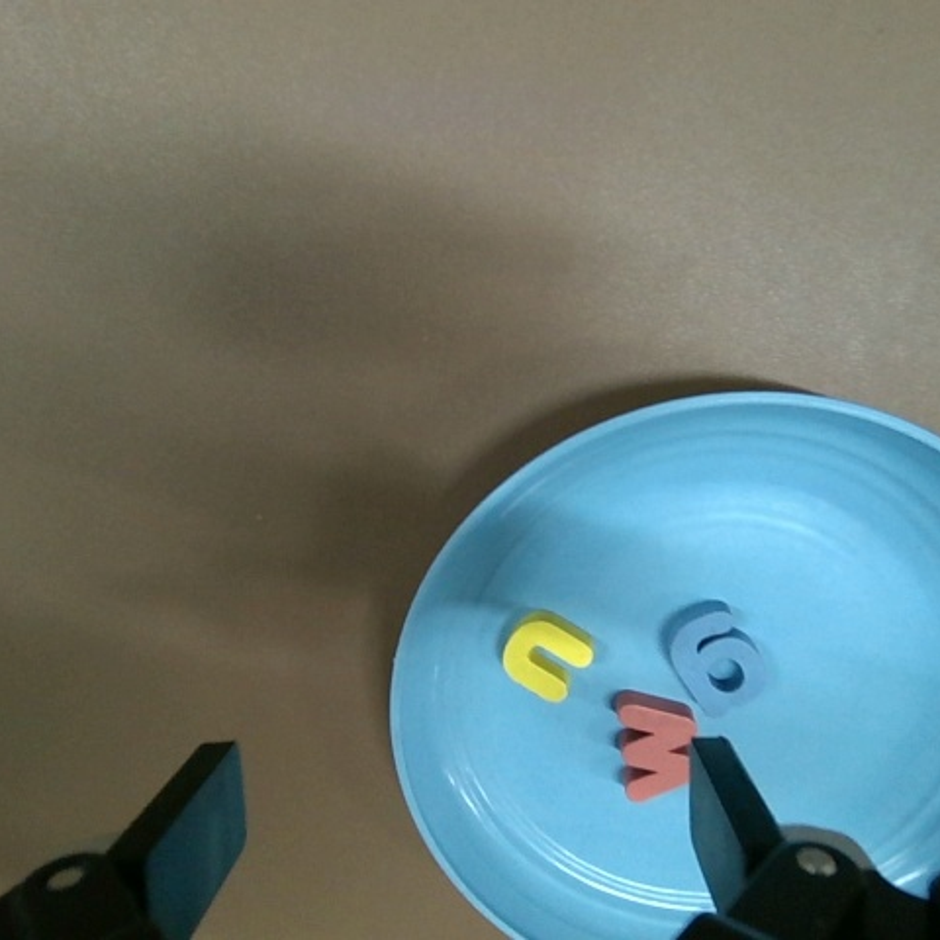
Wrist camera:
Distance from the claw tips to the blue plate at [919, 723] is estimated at 15.4 cm.
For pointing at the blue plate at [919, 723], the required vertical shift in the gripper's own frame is down.
